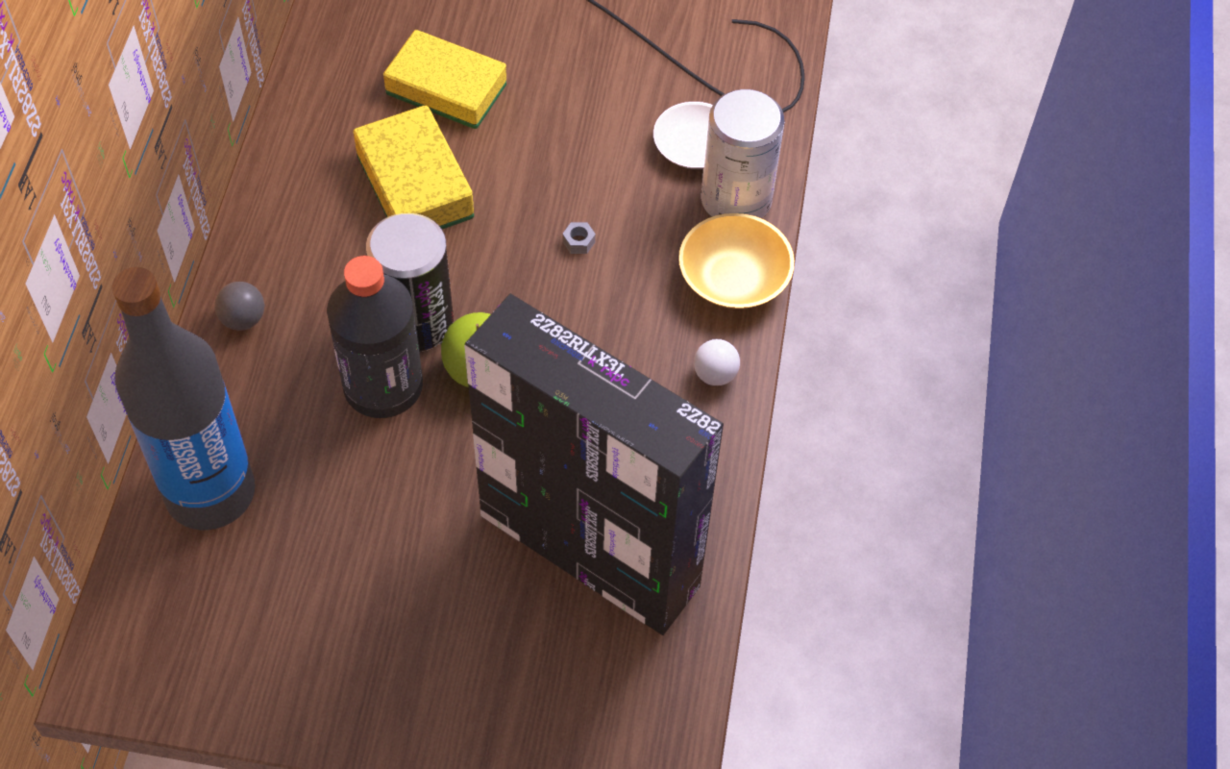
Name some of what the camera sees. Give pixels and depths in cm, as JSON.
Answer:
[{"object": "sponge", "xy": [445, 79], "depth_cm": 169.6}, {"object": "box", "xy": [591, 461], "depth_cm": 127.7}]

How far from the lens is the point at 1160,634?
1347mm

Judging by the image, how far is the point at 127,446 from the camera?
80.42 inches

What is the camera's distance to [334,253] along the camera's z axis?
5.333 feet

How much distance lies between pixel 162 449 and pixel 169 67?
2.481ft

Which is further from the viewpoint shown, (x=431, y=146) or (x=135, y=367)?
(x=431, y=146)

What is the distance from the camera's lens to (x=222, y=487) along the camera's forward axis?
143.3 centimetres

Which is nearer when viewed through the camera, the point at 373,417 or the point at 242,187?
the point at 373,417

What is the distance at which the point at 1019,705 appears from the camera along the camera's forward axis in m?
1.89

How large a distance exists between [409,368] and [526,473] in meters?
0.19

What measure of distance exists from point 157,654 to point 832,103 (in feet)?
5.49

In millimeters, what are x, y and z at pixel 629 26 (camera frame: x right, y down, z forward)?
(15, -354, 1770)

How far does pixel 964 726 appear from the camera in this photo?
2243mm

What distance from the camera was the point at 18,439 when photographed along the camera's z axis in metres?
1.73

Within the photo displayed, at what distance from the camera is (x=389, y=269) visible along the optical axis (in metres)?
1.47

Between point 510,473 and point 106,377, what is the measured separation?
28.88 inches

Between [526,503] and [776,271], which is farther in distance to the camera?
[776,271]

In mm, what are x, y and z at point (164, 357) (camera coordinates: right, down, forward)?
(-325, -20, 1292)
